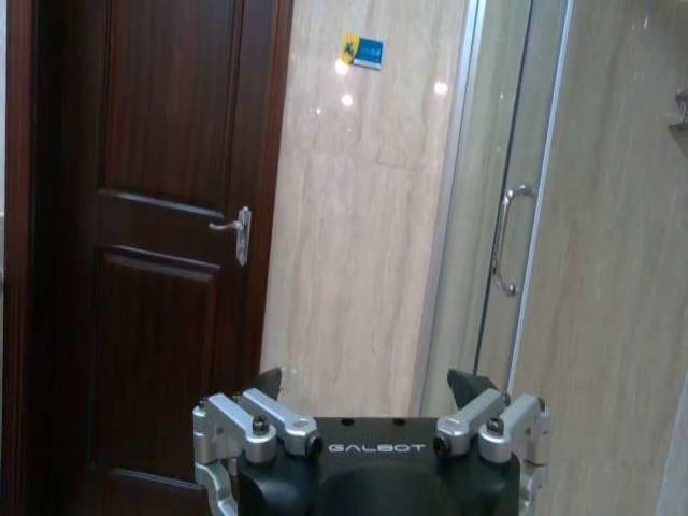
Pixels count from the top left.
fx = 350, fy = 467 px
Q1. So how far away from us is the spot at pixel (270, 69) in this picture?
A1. About 1054 millimeters.

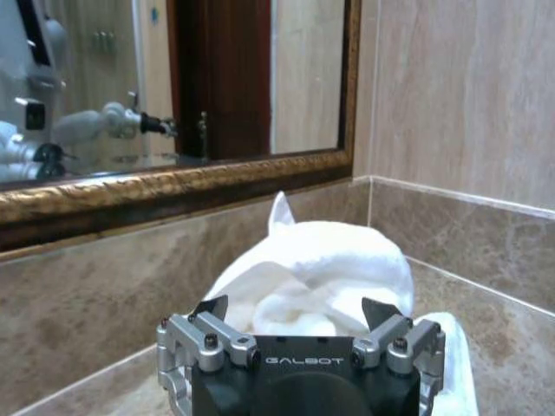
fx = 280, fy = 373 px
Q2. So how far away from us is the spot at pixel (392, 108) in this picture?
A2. About 606 millimeters.

